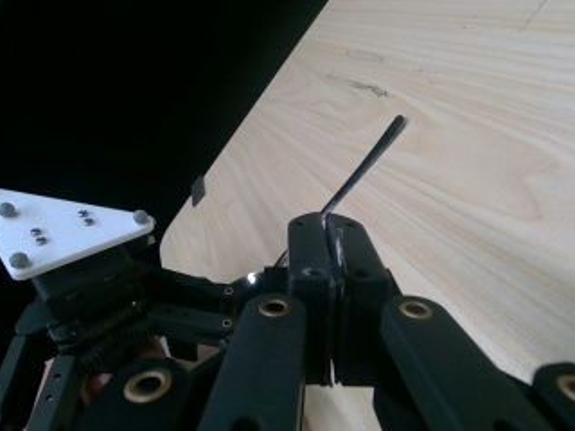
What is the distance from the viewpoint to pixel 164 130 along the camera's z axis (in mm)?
984

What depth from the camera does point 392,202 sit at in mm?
218

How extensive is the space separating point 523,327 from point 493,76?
5.20 inches

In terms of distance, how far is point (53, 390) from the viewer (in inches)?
7.00

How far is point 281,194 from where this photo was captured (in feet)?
1.017

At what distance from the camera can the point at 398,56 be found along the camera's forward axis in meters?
0.277

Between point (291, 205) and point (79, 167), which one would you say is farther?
point (79, 167)

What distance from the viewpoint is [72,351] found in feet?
0.635

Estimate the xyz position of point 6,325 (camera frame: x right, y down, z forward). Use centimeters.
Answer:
(-75.6, 29.7, 103.4)

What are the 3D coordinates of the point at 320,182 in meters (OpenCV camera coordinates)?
(0.023, -0.024, 0.278)

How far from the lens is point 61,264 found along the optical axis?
0.178 metres

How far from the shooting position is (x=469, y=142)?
0.646ft

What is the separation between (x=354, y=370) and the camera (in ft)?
0.264

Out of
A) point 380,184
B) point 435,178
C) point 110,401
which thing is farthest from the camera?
point 380,184

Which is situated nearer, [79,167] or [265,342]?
[265,342]

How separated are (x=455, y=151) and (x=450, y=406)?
175 millimetres

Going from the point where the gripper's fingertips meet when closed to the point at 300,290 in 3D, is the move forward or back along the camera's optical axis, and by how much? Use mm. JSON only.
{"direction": "back", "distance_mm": 35}

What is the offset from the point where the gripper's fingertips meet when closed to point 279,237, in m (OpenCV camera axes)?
(-0.014, 0.010, 0.172)

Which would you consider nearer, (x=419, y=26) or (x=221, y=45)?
(x=419, y=26)

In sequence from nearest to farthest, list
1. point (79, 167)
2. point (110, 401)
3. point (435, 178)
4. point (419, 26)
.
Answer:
point (110, 401) < point (435, 178) < point (419, 26) < point (79, 167)

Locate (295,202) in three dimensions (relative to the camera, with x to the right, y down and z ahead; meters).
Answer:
(0.006, -0.010, 0.291)

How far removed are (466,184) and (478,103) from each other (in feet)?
0.161

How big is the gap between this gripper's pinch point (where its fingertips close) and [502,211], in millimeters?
101

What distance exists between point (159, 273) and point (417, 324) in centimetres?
19.1

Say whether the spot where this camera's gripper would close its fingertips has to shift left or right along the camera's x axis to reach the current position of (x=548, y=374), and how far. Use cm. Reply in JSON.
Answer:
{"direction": "right", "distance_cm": 3.0}

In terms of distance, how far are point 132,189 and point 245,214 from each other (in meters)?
0.765
